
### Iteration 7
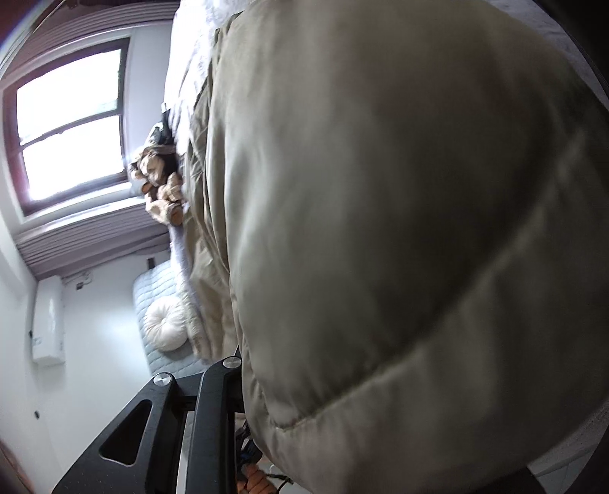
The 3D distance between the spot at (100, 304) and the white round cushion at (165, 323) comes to 0.9 metres.
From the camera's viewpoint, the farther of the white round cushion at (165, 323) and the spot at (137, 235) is the spot at (137, 235).
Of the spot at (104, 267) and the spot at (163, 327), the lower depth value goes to the spot at (163, 327).

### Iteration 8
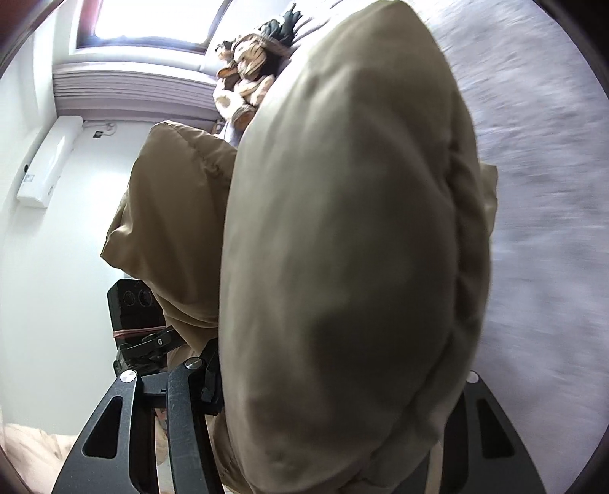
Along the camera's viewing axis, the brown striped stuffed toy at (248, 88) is 0.6 metres out.
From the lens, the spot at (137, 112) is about 1.4 metres away.
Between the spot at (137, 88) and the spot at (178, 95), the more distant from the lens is the spot at (178, 95).
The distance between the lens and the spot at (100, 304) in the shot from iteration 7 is 1.5 metres.
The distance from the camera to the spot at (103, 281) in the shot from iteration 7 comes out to 1.6 metres.
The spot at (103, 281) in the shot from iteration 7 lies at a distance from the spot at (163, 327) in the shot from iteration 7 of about 1.1 metres.
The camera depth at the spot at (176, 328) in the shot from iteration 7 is 1.3 metres.
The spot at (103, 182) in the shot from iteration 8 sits 1.2 metres from the camera.
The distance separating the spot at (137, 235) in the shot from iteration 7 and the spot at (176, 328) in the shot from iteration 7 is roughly 1.2 metres.
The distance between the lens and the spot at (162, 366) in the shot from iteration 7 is 1.2 metres.
